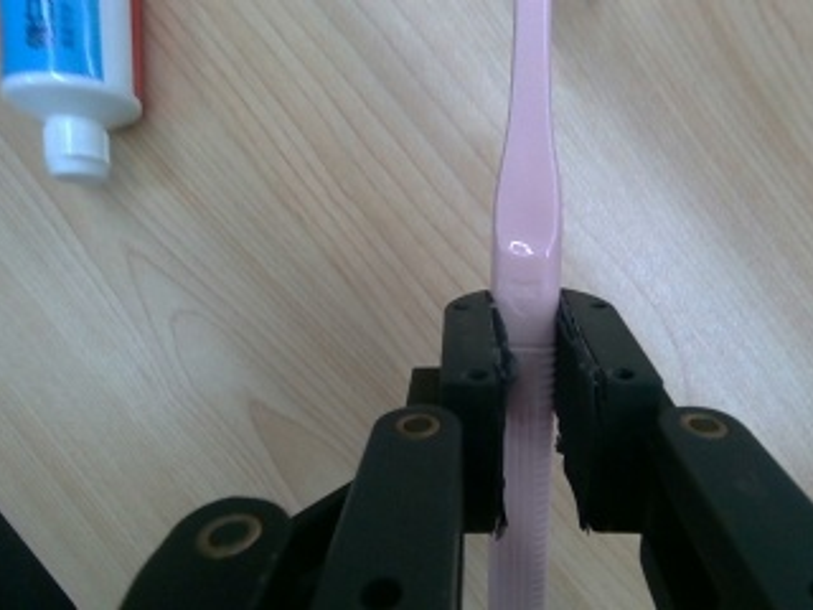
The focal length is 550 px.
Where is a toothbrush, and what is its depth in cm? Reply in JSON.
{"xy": [524, 247], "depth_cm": 9.4}
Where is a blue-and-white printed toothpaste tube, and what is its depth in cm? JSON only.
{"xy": [72, 39], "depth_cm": 16.8}
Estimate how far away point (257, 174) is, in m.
0.20
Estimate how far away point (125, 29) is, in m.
0.18
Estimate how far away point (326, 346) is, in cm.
20.1
